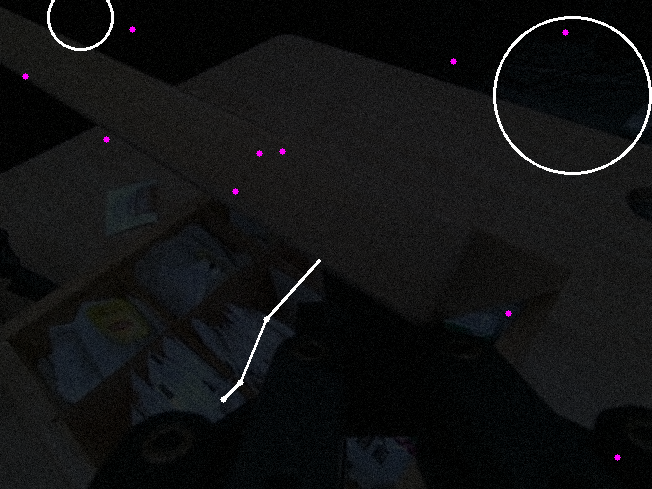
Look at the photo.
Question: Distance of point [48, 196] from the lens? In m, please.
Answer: 0.448m

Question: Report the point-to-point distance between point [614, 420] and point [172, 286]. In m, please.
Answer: 0.254m

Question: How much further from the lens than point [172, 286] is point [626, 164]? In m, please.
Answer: 0.147m

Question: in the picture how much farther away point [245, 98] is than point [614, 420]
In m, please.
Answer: 0.497m

